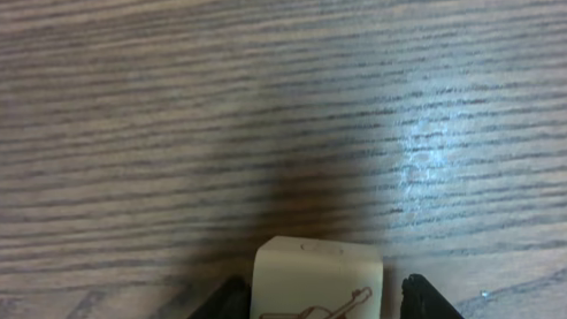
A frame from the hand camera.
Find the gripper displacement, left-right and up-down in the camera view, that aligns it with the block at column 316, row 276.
Right: 0.0 cm and up: 1.1 cm.

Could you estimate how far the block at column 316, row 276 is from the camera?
Around 8.6 cm.

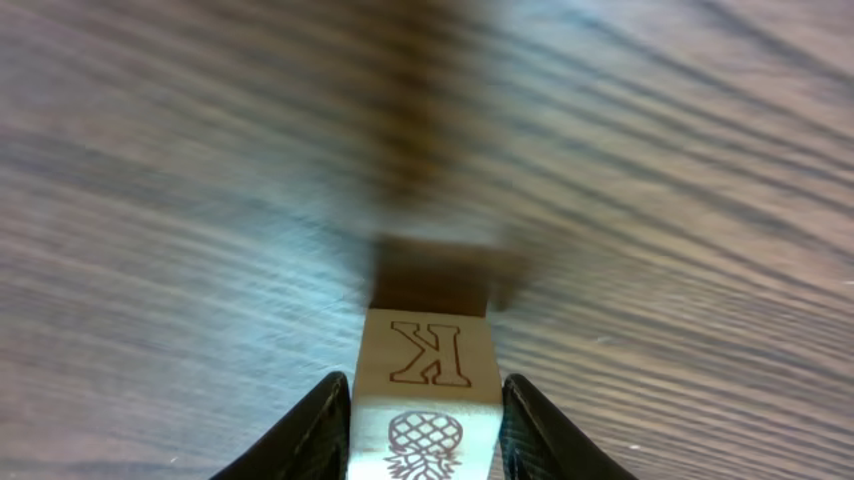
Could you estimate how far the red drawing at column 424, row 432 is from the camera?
Around 8.7 cm.

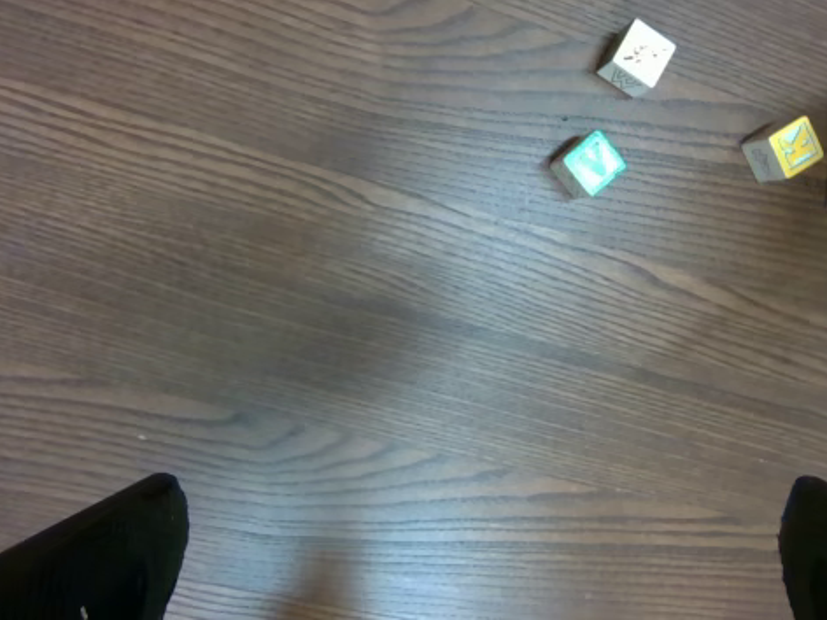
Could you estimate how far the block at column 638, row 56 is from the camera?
Around 33.7 cm.

